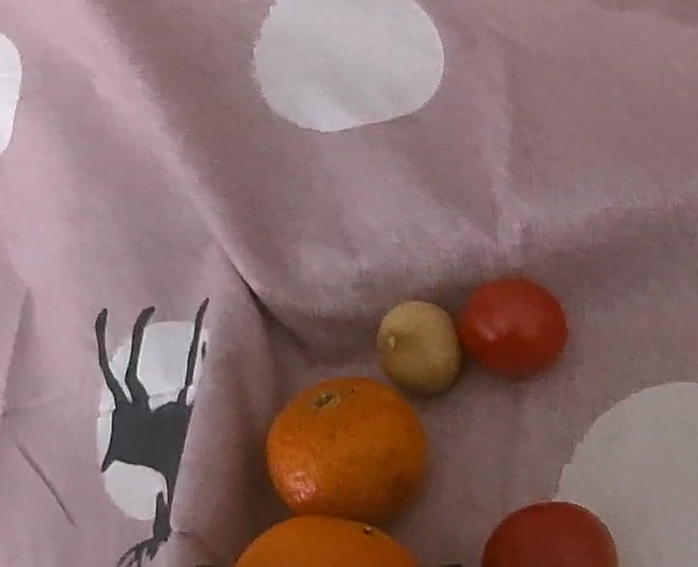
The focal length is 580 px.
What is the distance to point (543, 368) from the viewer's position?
0.487 ft

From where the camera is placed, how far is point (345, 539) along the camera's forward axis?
0.346 feet

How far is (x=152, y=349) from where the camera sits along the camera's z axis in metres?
0.20

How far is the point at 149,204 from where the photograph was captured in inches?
8.03

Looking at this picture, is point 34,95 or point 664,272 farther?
point 34,95

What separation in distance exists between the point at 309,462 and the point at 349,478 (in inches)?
0.40

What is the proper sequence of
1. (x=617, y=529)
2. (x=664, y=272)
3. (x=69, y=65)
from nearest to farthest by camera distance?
(x=617, y=529)
(x=664, y=272)
(x=69, y=65)

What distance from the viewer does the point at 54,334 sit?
8.66 inches

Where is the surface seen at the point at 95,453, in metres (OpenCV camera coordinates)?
(-0.097, 0.061, 0.198)

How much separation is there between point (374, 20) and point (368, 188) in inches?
2.75

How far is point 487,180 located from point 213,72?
3.95 inches

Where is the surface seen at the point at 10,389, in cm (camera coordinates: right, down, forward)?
(-15.1, 4.0, 22.5)

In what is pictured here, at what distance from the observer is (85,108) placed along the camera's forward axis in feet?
0.69

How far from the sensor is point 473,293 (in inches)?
6.09

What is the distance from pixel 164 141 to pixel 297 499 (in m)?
0.12

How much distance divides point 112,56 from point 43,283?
102mm

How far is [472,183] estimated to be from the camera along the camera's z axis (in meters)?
0.17

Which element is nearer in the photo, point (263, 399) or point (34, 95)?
point (263, 399)

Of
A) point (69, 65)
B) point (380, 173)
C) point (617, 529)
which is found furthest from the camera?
point (69, 65)

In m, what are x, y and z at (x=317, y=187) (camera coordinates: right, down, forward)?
(-0.009, -0.031, 0.181)

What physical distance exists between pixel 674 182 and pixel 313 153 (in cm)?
11.0

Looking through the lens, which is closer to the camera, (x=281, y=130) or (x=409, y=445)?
(x=409, y=445)

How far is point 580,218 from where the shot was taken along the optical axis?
149mm
